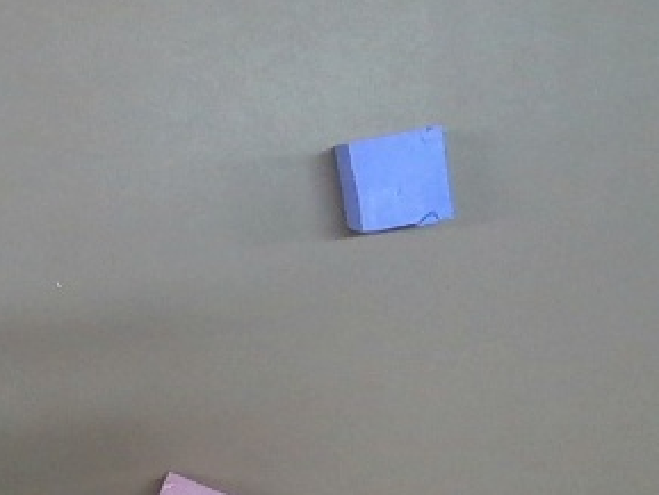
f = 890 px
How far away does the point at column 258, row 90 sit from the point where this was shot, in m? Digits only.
0.617
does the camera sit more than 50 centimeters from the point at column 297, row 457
yep
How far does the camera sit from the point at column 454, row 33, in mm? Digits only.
635
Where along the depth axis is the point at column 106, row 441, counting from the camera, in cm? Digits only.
61.7
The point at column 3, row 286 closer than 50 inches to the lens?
yep
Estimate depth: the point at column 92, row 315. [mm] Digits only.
609
